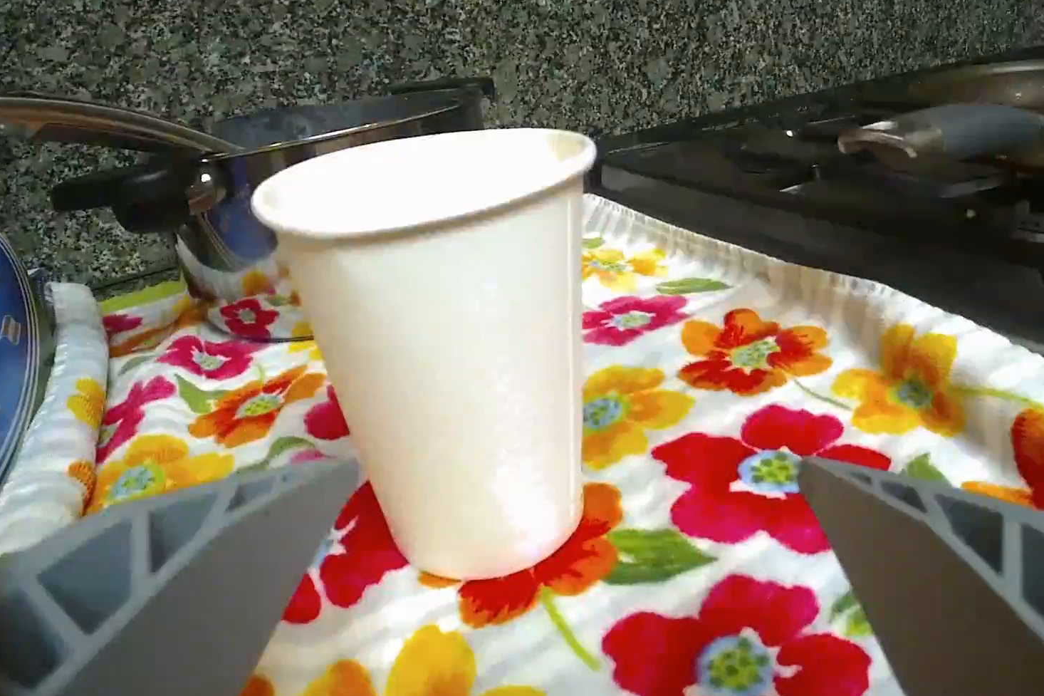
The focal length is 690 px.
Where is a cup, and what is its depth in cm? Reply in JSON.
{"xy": [428, 250], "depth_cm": 13.6}
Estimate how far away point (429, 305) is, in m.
0.142
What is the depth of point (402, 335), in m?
0.145
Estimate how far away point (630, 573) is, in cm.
17.8
